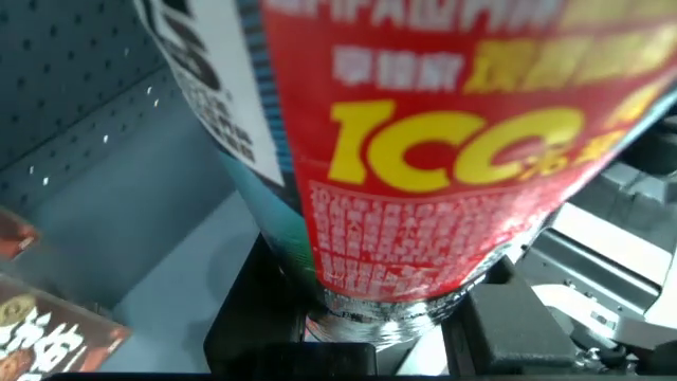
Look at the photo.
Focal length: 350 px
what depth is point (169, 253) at 34.5 centimeters, roughly.
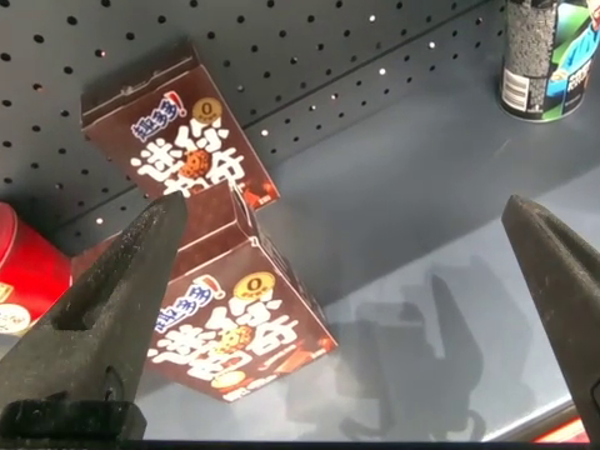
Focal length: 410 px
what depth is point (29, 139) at 31.4 centimeters, roughly.
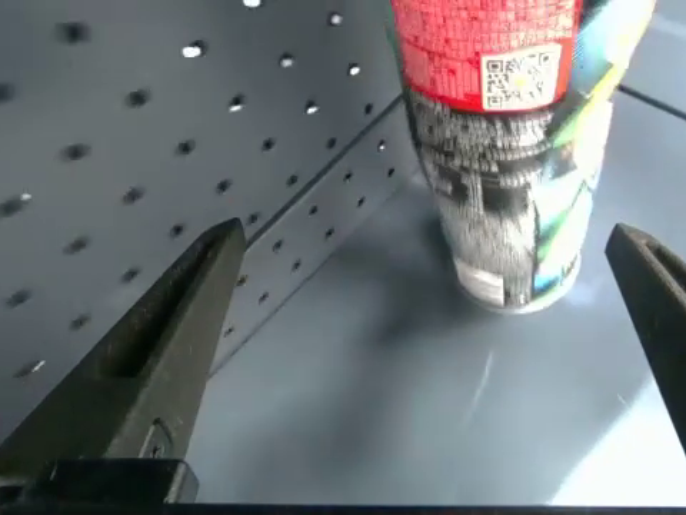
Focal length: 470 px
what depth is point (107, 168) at 16.6 centimeters, roughly.
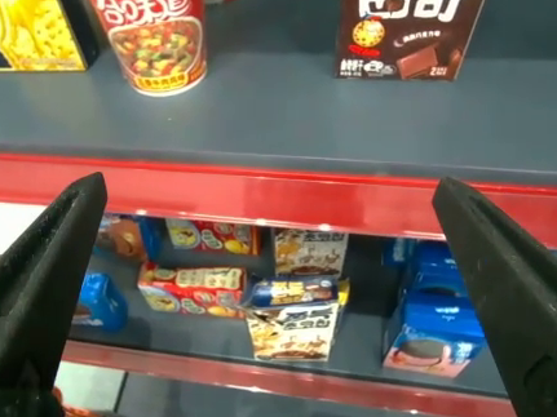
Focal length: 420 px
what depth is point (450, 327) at 50.5 centimeters, roughly.
